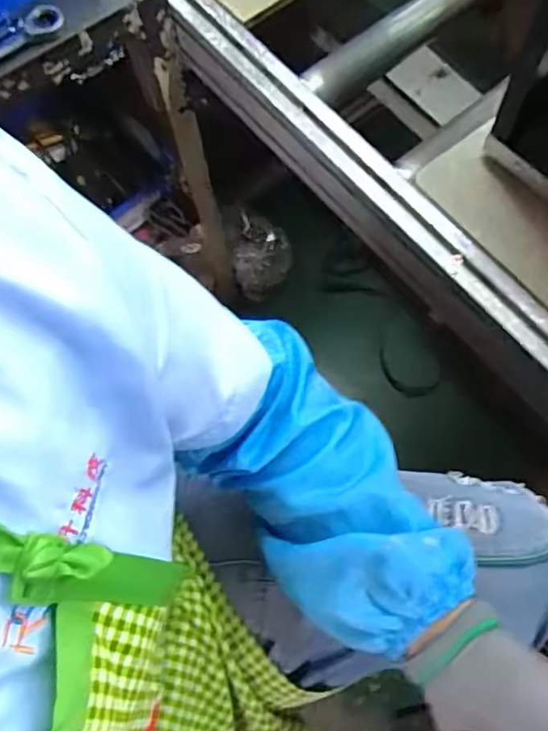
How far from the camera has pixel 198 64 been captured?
71.0 cm

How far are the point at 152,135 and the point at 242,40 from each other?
0.407 meters

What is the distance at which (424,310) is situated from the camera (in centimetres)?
132.3

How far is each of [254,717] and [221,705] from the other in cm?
2.9

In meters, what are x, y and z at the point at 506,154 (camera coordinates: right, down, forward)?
(0.220, -0.198, 0.549)

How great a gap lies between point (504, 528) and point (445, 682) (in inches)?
4.82

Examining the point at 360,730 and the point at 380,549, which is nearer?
the point at 380,549

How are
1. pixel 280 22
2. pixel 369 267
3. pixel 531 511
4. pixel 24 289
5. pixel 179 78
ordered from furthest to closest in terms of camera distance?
1. pixel 369 267
2. pixel 280 22
3. pixel 179 78
4. pixel 531 511
5. pixel 24 289

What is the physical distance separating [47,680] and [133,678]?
5.7 cm

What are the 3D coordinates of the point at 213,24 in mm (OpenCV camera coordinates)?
(-62, -371, 668)

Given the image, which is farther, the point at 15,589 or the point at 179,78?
the point at 179,78

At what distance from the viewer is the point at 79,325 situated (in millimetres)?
241

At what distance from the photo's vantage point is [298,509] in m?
0.390

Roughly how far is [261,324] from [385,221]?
0.232 m

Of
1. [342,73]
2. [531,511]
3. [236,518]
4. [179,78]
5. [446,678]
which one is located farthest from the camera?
[179,78]

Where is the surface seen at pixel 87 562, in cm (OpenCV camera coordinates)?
(-7.4, 8.0, 25.1)

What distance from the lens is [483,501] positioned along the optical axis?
1.436 feet

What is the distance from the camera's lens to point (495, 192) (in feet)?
1.930

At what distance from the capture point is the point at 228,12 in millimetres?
667

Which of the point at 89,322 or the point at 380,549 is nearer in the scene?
the point at 89,322

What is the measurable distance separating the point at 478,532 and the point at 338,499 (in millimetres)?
118

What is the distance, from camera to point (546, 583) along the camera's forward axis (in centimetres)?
40.7

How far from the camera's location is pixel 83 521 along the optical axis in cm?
27.5
